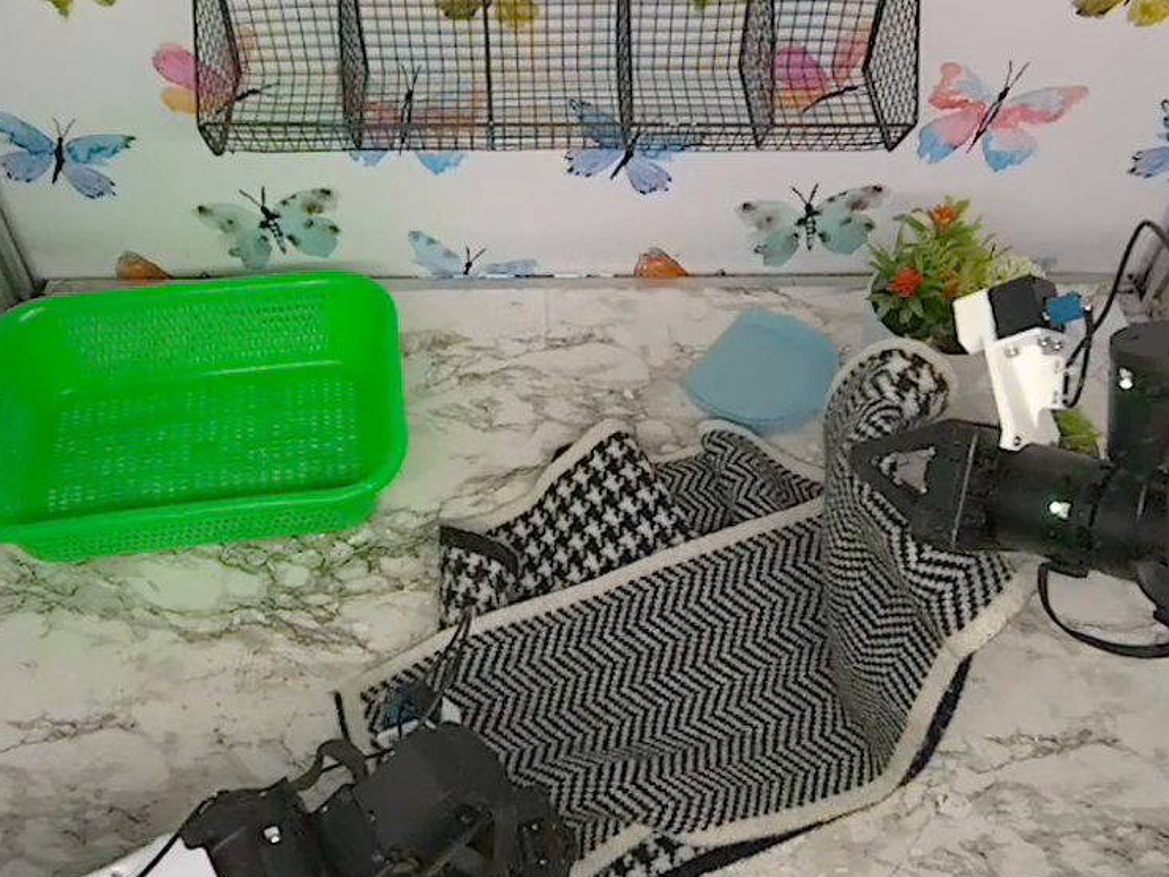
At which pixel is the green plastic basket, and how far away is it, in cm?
(106, 419), 112.3 cm
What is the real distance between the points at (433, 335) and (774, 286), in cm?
36.1
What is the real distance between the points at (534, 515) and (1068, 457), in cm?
51.8
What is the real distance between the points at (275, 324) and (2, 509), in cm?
31.4
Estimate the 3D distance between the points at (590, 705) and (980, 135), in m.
0.663
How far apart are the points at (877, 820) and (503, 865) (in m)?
0.330
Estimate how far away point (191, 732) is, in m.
0.930
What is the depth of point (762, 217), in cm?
122.7
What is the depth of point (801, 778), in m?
0.895
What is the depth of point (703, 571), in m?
0.926
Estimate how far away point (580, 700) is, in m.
0.917
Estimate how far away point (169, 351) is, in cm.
120.4
